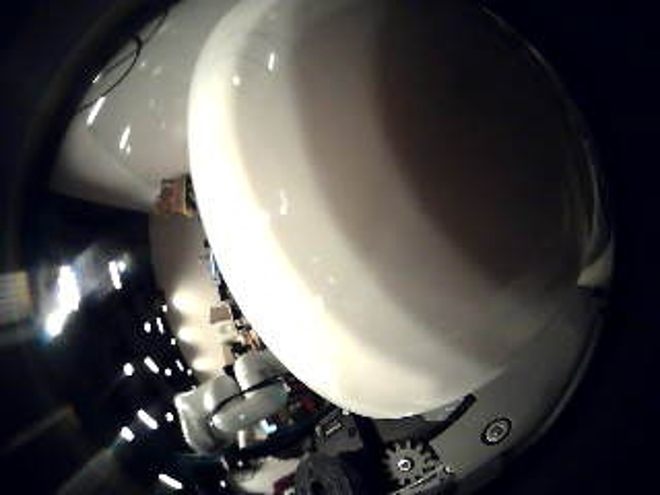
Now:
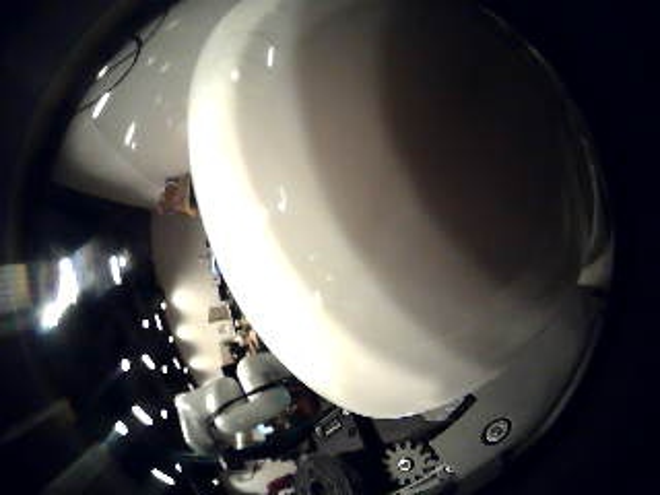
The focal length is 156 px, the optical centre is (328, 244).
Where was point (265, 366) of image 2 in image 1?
[262, 363]
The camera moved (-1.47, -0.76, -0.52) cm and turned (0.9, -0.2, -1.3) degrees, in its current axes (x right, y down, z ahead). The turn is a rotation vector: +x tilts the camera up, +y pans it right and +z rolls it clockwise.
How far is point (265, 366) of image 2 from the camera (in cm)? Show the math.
Same point in image 1: (262, 363)
Lens distortion: too large to triangulate
Depth by eye ≈ 31.0 cm
